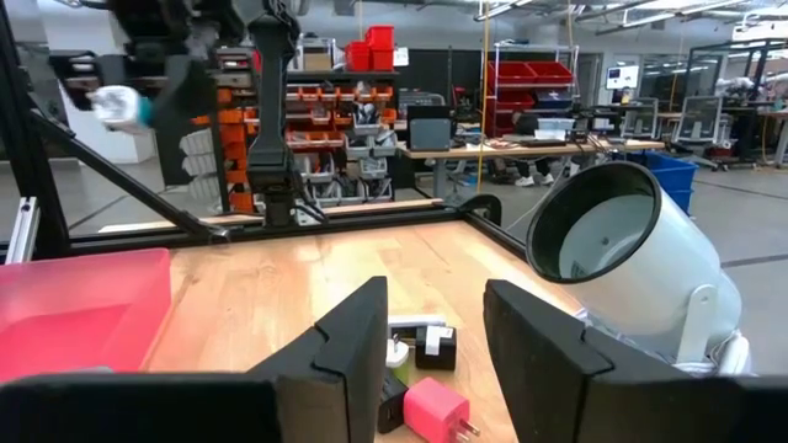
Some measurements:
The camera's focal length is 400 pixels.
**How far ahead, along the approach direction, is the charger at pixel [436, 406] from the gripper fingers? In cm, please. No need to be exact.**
12 centimetres in the pointing direction.

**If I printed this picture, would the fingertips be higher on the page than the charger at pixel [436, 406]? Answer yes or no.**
Yes.

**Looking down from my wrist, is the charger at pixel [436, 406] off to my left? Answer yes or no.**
no

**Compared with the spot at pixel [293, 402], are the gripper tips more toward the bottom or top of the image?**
The gripper tips are nearer the top of the image than the spot at pixel [293, 402].

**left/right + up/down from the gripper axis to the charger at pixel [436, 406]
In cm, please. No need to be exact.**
Move the gripper 2 centimetres to the right and 17 centimetres down.

